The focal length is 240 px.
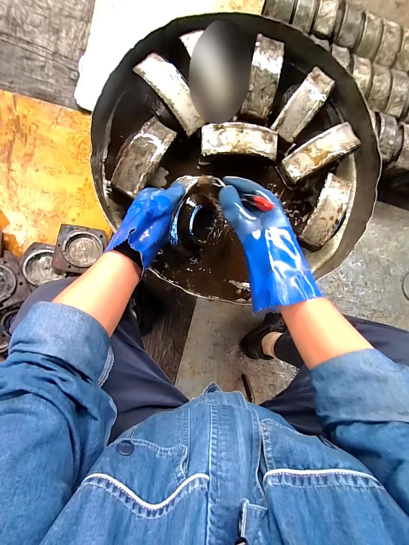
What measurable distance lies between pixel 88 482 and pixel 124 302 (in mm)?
206

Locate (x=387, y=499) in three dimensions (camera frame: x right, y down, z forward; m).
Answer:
(0.139, 0.173, 0.182)

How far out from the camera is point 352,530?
168mm

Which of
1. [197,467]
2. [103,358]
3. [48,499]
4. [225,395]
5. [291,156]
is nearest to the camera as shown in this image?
[48,499]

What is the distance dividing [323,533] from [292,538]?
25mm

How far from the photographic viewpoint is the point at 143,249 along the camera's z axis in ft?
1.133

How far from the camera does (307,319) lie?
0.316 m

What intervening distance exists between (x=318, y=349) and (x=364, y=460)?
0.112 m

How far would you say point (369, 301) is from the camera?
0.943m

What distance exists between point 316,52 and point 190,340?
840 millimetres

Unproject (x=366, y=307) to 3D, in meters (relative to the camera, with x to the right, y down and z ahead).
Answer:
(0.636, 0.137, 0.941)

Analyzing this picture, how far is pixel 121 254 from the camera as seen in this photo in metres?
0.343

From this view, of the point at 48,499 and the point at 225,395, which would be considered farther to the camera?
the point at 225,395

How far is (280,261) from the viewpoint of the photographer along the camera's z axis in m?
0.333

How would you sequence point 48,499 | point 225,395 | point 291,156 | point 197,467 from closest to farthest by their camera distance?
point 48,499 → point 197,467 → point 225,395 → point 291,156

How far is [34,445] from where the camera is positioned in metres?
0.186

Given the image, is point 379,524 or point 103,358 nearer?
point 379,524

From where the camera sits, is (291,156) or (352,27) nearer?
(291,156)

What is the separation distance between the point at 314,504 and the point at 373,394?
0.393 feet

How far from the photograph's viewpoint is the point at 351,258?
936 millimetres

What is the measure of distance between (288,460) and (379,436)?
0.293 ft

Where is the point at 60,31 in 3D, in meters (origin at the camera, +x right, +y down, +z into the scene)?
(-0.526, -0.879, 0.875)

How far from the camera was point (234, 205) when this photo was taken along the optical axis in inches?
14.92
